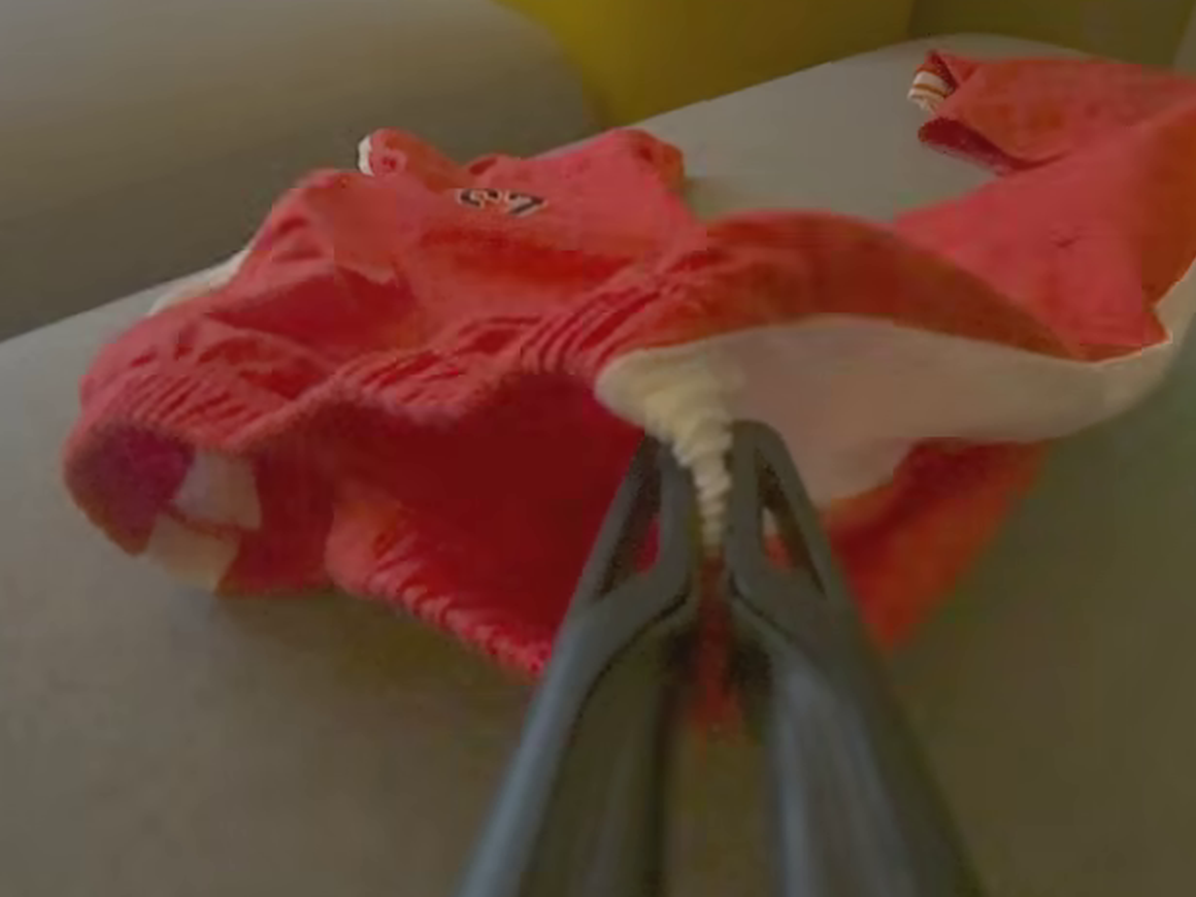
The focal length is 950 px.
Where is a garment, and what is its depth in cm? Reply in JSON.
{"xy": [245, 441], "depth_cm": 16.6}
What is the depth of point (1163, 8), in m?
0.841
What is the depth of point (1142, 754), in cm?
21.3
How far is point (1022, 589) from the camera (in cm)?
24.5
